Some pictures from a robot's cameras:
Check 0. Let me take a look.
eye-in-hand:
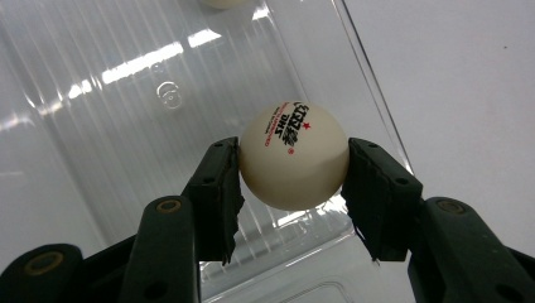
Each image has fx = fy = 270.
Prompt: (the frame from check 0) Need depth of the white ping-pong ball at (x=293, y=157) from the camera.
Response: About 8.7 cm

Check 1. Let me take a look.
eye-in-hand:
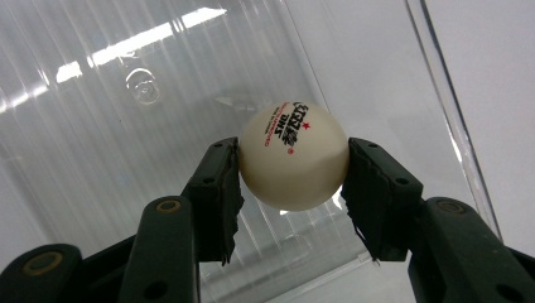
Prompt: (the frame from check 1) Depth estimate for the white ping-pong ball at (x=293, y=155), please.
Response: About 8.9 cm

